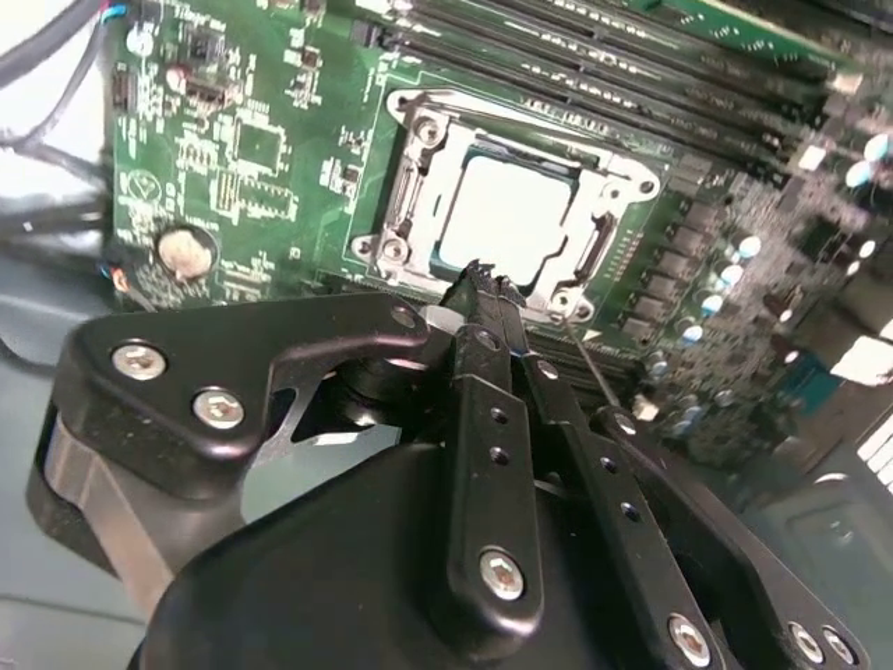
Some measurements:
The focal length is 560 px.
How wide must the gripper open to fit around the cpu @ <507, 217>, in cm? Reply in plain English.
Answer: To grasp the cpu @ <507, 217>, the gripper must open about 4.3 centimetres.
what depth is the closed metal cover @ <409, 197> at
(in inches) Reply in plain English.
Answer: In camera coordinates, the closed metal cover @ <409, 197> has a depth of 7.9 inches.
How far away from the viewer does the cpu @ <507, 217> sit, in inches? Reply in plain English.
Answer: The z-distance from the camera to the cpu @ <507, 217> is 8.0 inches.
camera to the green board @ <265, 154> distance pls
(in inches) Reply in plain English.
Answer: The camera sees the green board @ <265, 154> at a depth of 7.9 inches.
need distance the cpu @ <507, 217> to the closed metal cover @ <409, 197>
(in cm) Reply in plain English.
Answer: From the cpu @ <507, 217> to the closed metal cover @ <409, 197> it is 3.6 centimetres.
